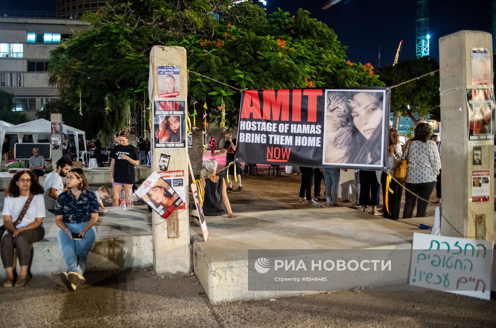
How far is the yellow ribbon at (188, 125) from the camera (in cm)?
582.0
